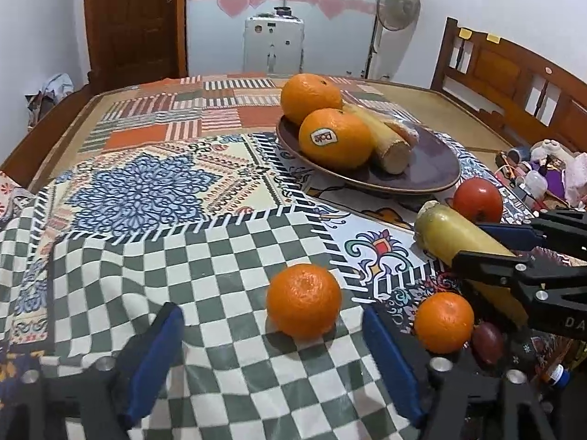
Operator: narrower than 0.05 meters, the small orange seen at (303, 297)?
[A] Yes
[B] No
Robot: [A] Yes
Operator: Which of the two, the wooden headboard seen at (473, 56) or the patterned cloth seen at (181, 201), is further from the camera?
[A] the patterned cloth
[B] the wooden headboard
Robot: [B] the wooden headboard
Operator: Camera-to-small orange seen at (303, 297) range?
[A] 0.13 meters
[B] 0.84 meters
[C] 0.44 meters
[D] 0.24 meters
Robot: [A] 0.13 meters
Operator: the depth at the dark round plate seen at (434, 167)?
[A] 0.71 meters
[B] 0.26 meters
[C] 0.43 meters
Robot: [B] 0.26 meters
